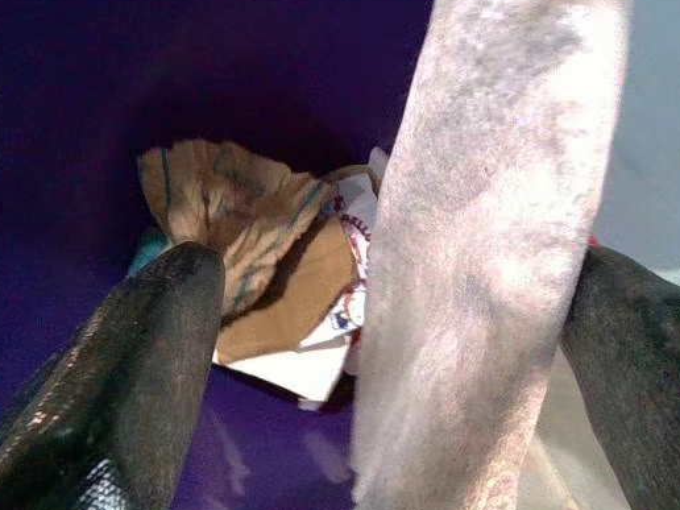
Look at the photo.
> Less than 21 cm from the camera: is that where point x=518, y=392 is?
Yes.
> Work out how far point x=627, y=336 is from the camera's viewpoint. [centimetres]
8 cm.
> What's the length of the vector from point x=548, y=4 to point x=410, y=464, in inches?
4 in.
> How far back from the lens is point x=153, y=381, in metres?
0.07 m.
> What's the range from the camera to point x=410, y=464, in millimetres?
113 mm.
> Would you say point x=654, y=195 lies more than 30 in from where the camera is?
No.
